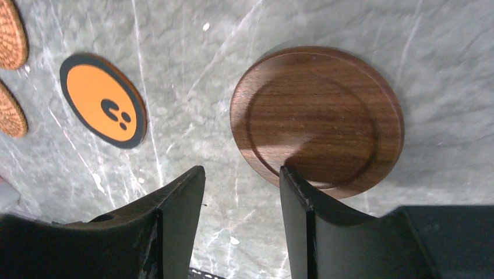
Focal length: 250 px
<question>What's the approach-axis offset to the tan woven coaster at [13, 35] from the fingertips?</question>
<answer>10.8 cm.</answer>
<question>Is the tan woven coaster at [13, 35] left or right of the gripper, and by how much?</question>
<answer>Left by 18.4 cm.</answer>
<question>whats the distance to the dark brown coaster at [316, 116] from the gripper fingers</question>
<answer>5.4 cm.</answer>
